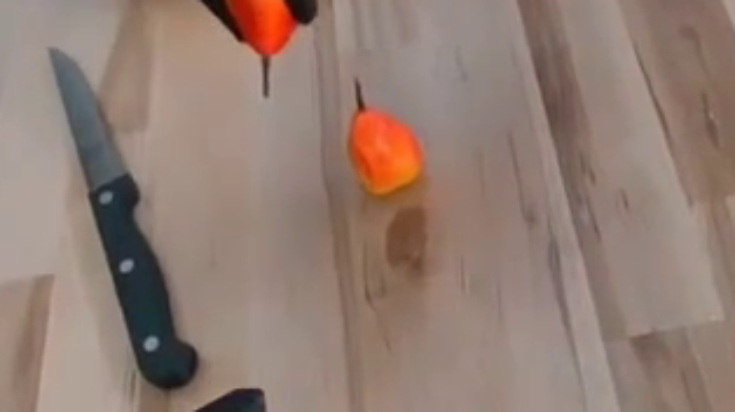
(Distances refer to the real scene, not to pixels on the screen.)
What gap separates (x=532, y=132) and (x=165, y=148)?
16.9 cm

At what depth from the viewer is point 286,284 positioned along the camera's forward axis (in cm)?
30.8

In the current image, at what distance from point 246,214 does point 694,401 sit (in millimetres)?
196

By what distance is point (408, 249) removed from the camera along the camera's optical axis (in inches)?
11.92

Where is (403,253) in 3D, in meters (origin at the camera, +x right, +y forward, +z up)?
(0.015, 0.302, -0.020)

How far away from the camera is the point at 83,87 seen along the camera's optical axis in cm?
40.0

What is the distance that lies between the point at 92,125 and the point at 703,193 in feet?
0.919

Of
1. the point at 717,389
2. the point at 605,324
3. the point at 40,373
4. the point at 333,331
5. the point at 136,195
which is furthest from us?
the point at 136,195

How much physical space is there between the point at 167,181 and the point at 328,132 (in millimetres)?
76

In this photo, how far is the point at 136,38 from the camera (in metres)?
0.415

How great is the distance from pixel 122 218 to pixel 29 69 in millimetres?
135

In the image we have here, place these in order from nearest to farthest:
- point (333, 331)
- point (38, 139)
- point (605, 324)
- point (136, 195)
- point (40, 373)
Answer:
point (605, 324) < point (333, 331) < point (40, 373) < point (136, 195) < point (38, 139)

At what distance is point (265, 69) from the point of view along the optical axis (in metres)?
0.375

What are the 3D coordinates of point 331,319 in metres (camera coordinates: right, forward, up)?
(-0.013, 0.294, -0.044)

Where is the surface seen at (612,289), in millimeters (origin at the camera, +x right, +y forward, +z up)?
(91, 270, -31)

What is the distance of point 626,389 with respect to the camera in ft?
0.816

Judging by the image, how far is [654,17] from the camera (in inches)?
13.23

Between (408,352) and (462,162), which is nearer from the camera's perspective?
(408,352)

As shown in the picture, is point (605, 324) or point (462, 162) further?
point (462, 162)

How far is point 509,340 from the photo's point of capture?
0.886ft

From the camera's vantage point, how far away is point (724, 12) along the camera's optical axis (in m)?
0.328

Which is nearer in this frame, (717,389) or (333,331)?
(717,389)

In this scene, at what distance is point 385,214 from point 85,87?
0.180 m
